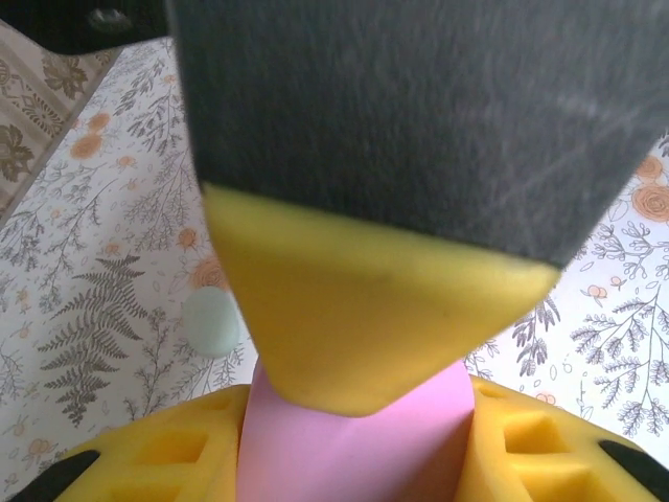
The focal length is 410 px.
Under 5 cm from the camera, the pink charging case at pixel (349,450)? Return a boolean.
false
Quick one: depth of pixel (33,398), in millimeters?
348 mm
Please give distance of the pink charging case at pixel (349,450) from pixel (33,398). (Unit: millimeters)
397 mm
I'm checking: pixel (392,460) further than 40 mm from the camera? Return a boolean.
true
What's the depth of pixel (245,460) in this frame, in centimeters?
6.8 cm
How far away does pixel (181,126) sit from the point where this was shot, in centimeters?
48.5 cm
